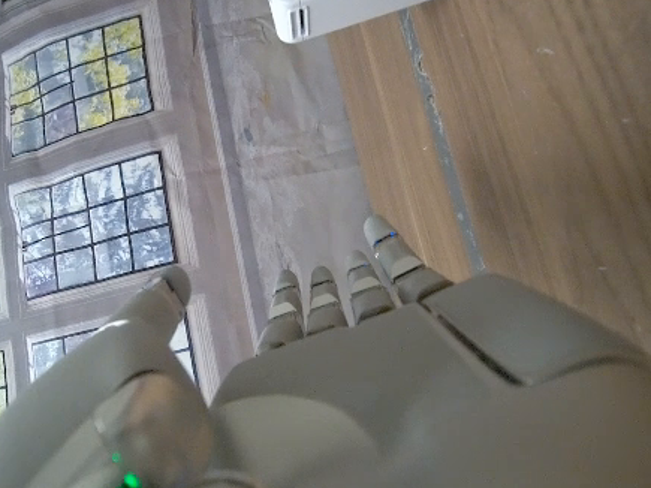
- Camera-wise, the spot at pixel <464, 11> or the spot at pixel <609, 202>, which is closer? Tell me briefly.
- the spot at pixel <609, 202>
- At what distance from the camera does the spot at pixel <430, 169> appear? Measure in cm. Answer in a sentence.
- It's roughly 28.1cm from the lens.
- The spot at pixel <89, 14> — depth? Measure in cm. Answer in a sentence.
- It's about 51.6cm away.
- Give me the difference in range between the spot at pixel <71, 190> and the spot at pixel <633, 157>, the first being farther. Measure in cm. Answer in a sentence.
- The spot at pixel <71, 190> is 35.4cm farther back.
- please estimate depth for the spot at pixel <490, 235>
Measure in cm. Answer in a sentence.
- It's about 22.1cm away.
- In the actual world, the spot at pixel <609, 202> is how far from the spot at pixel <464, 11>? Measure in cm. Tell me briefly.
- Estimated: 11.6cm.
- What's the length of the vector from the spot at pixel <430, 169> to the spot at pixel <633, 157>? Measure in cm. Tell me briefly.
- Somewhere around 15.8cm.
